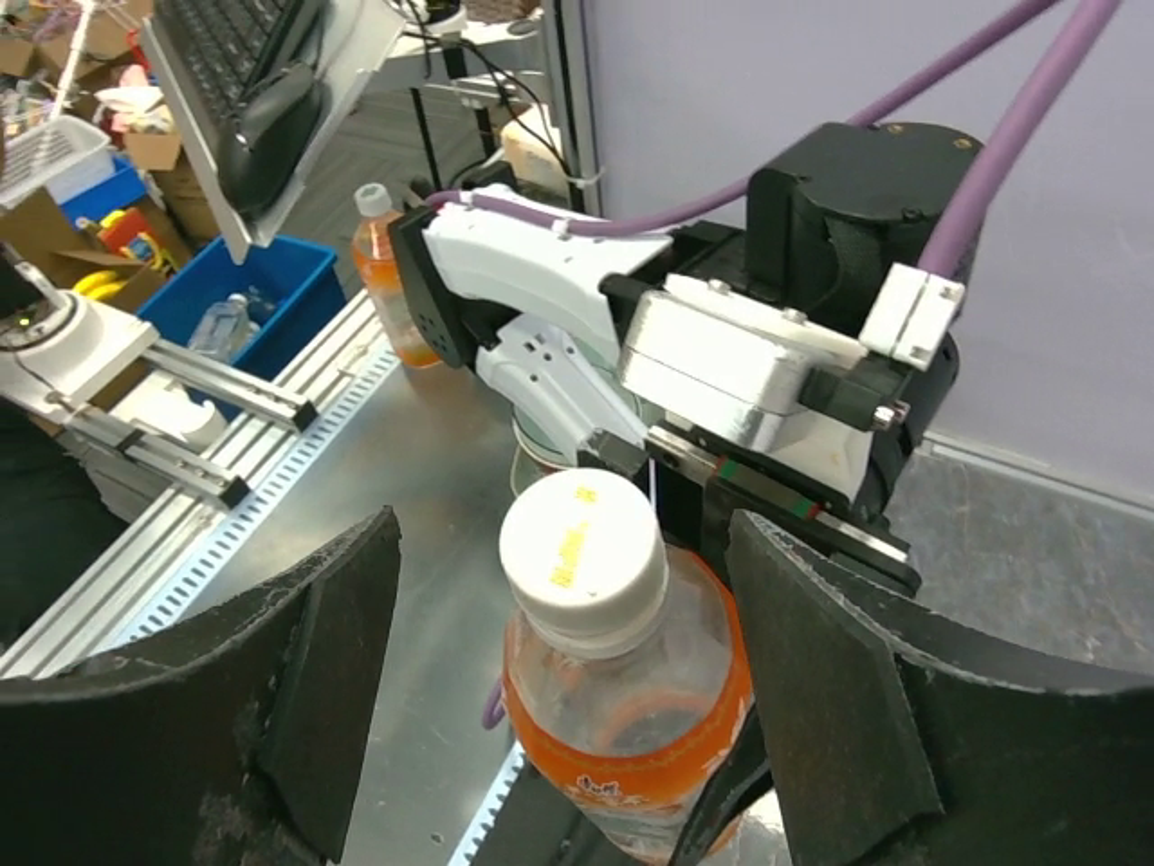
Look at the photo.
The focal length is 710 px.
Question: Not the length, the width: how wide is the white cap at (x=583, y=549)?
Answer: 28 millimeters.

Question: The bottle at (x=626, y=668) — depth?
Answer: 145 millimeters.

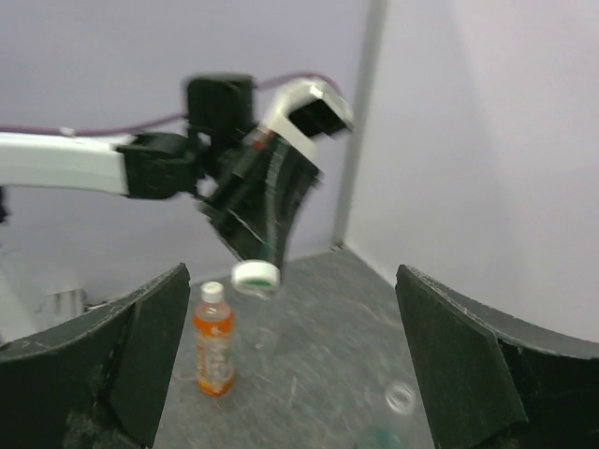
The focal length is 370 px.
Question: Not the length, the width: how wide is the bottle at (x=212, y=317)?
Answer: 54 millimeters.

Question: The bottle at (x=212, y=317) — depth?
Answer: 555 millimeters.

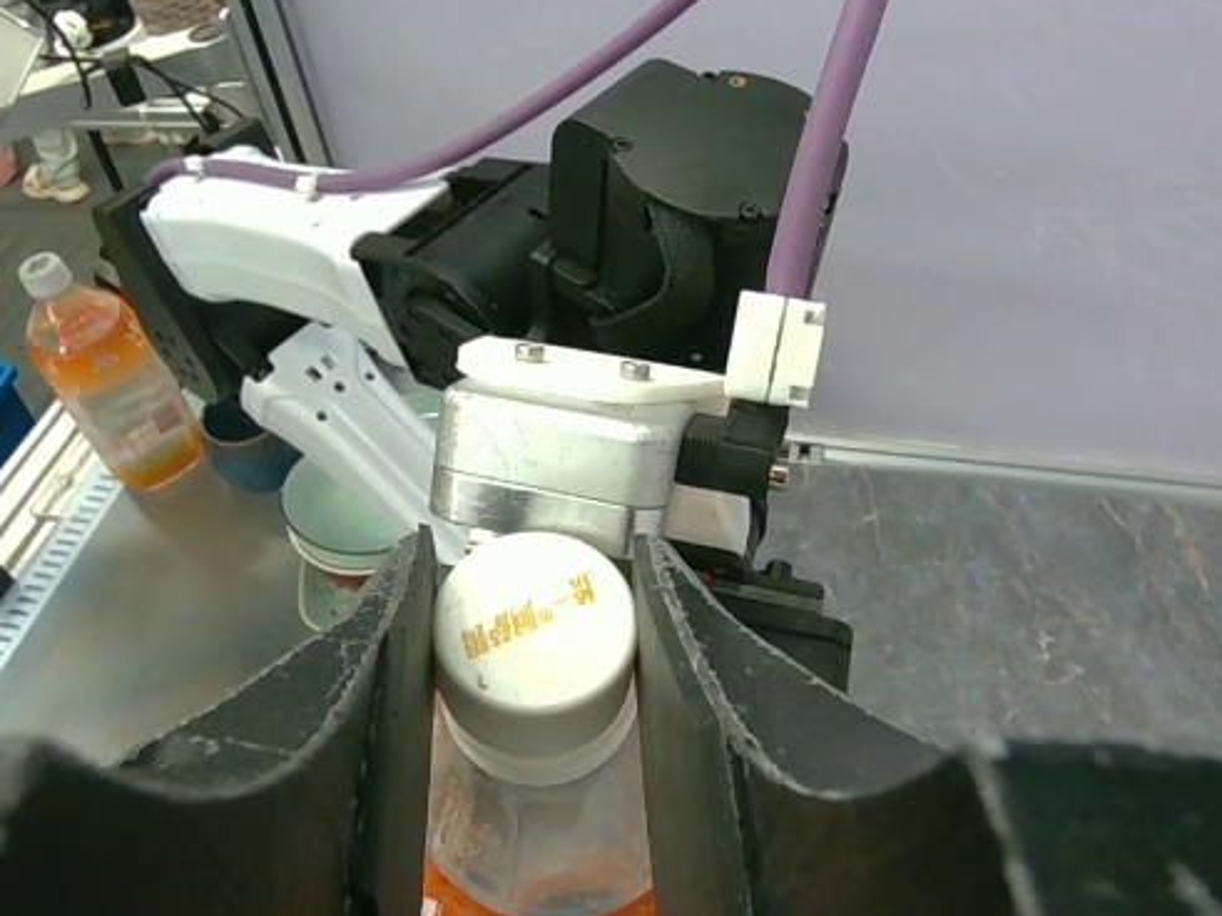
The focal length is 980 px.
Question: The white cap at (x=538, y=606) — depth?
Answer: 124 millimeters.

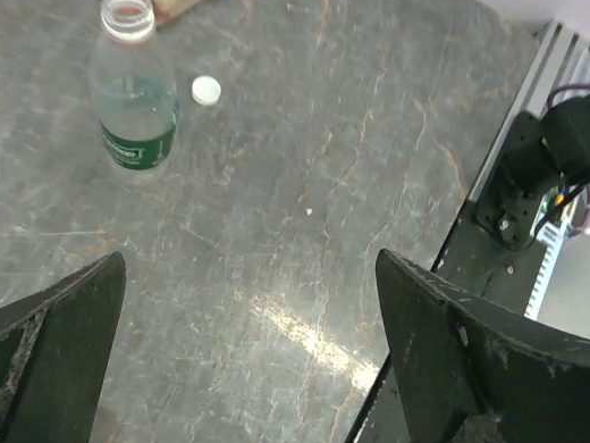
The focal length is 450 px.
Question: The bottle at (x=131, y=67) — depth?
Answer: 294 millimeters.

